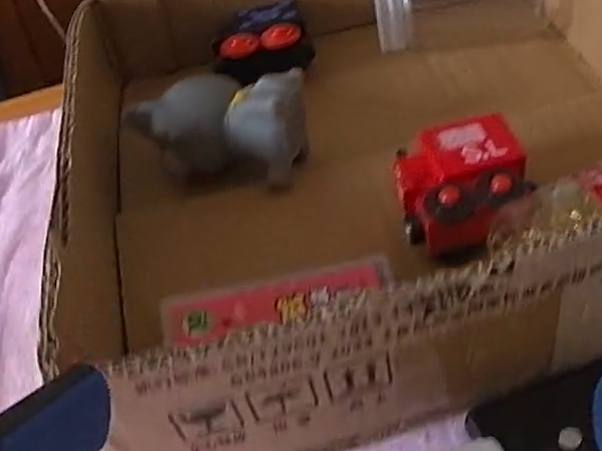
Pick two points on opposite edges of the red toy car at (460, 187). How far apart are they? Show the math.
Physical size ≈ 5.0 cm
Edge pixels: (399, 203), (524, 171)
Apparent size = √((524 − 399)² + (203 − 171)²) = 129 px
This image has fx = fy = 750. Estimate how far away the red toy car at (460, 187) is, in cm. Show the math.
Depth = focal length × physical size ÷ apparent size = 750 × 5.0 ÷ 129 = 29.1 cm
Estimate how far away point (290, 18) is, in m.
0.376
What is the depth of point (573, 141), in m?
0.322
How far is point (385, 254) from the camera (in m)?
0.288
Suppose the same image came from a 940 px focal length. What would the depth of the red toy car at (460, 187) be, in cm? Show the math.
Depth = focal length × physical size ÷ apparent size = 940 × 5.0 ÷ 129 = 36.4 cm
